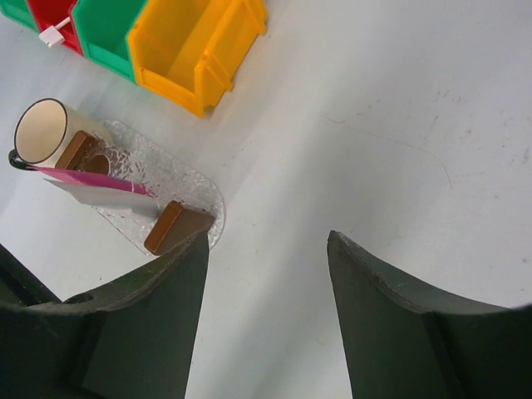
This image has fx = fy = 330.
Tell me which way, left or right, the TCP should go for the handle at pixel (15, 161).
Left for the handle at pixel (15, 161).
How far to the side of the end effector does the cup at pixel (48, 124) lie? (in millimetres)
Estimate: 299 millimetres to the left.
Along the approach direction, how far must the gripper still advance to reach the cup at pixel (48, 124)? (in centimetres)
About 27.5 centimetres along the axis.
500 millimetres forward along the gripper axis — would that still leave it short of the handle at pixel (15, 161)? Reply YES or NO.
NO
